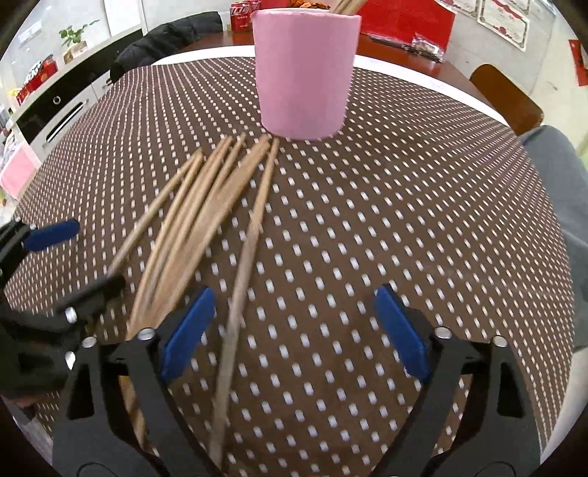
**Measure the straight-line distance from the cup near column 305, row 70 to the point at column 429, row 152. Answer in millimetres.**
138 millimetres

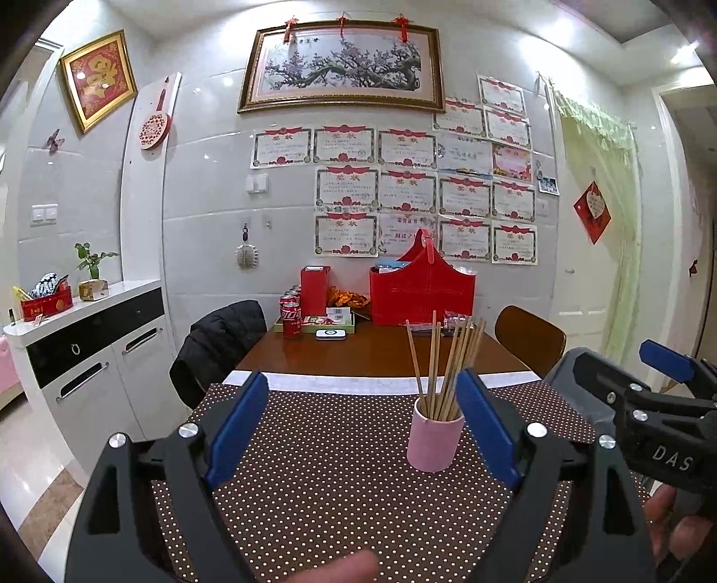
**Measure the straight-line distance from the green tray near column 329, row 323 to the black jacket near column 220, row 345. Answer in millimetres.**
408 millimetres

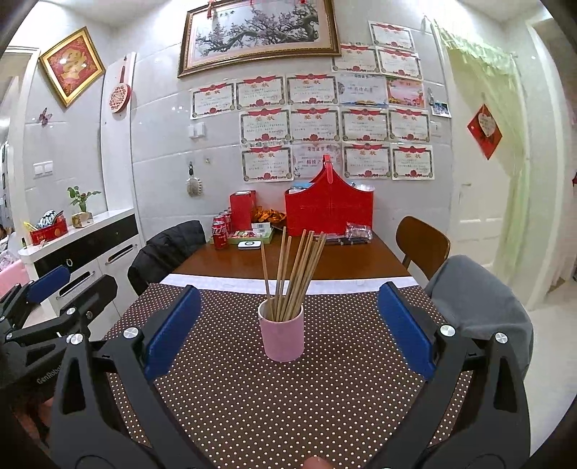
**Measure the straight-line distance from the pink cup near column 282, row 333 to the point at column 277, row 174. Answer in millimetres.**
951 millimetres

